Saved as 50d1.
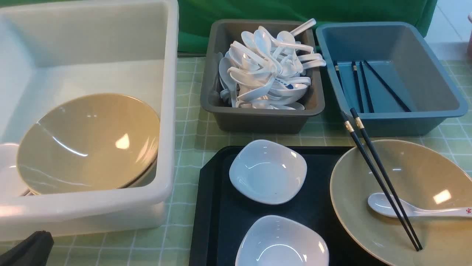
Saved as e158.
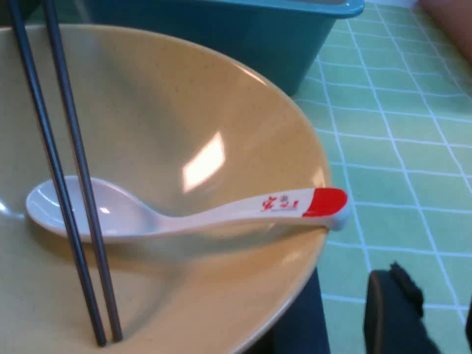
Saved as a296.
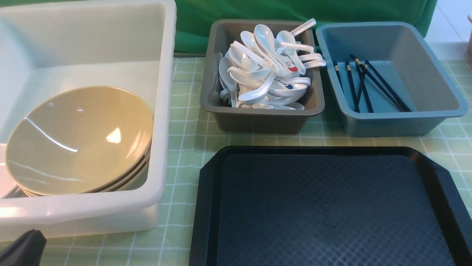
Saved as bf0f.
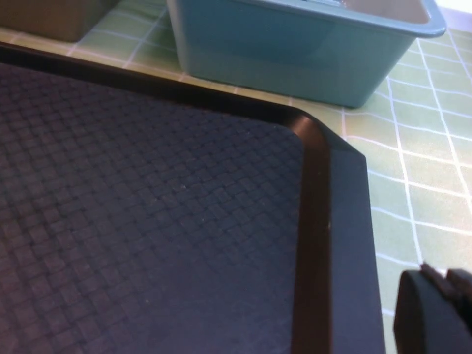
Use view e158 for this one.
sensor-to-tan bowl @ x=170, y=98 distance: 0.260 metres
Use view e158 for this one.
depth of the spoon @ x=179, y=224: 0.227 metres
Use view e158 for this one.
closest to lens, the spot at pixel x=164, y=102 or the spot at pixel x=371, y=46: the spot at pixel x=164, y=102
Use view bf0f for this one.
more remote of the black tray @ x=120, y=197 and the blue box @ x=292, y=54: the blue box
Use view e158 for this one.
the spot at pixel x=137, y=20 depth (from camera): 0.315 metres
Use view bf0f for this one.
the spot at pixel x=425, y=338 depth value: 0.079 metres
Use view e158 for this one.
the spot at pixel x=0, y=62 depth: 0.247 metres
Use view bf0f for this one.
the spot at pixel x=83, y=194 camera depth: 0.262 metres
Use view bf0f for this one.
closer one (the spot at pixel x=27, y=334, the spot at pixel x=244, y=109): the spot at pixel x=27, y=334
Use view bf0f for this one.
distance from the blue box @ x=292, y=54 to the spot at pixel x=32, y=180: 0.202 metres
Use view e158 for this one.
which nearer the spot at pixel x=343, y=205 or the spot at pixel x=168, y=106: the spot at pixel x=343, y=205
